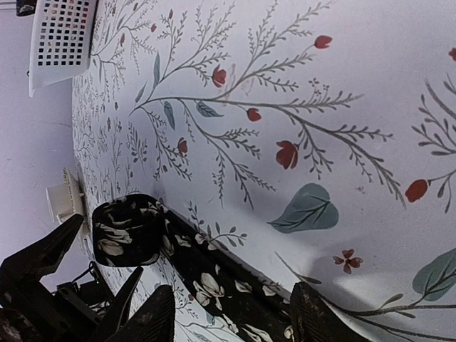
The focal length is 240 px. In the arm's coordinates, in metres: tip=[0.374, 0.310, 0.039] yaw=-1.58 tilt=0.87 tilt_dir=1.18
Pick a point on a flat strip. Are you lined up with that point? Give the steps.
Flat strip: pixel (228, 285)
Going straight down, the gripper lands at: (272, 269)
Gap right in the image ≈ -0.022 m
Gap up in the image ≈ -0.015 m
Image right, in the arm's axes = (cos(yaw), sin(yaw)) = (cos(-1.58), sin(-1.58)) = (-0.009, -1.000)
Image up, in the arm's axes = (-sin(yaw), cos(yaw)) = (1.000, -0.009)
Move = gap right × image right + gap up × image up = -0.022 × (-0.009, -1.000) + (-0.015) × (1.000, -0.009) = (-0.015, 0.022) m
Target = tip + move = (0.374, 0.310) + (-0.015, 0.022) = (0.359, 0.332) m
Distance to move = √((-0.015)² + 0.022²) = 0.027 m
Lined up (within 0.02 m)? 0.027 ≥ 0.02, so no
